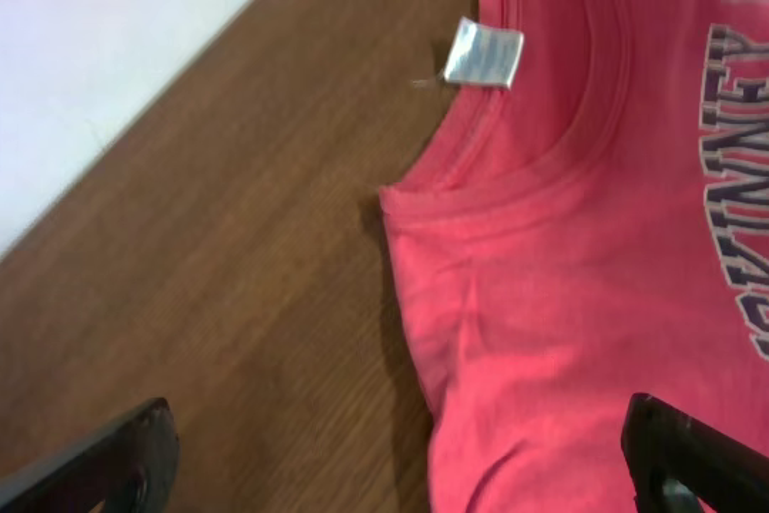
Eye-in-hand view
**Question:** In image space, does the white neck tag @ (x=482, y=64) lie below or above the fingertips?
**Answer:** In the image, the white neck tag @ (x=482, y=64) is above the fingertips.

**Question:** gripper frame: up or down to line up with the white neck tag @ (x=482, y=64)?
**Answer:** It's up.

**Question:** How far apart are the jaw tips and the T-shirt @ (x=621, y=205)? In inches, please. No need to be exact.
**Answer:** My estimate: 7 inches.

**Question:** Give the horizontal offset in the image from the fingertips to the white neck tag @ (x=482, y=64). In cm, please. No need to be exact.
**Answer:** My estimate is 4 centimetres to the right.

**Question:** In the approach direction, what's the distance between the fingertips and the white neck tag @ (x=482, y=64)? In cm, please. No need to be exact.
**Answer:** Approx. 20 centimetres.

